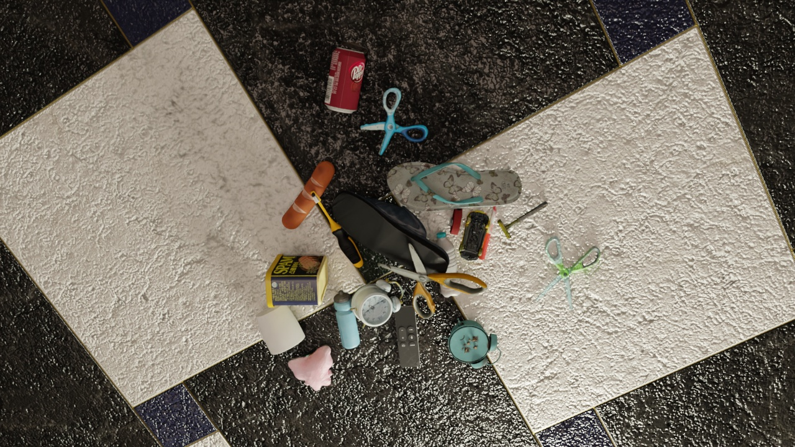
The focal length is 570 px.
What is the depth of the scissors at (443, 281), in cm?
116.1
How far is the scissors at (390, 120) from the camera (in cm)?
112.5
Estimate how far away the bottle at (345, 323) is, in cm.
123.2
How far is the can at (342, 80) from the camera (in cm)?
108.1
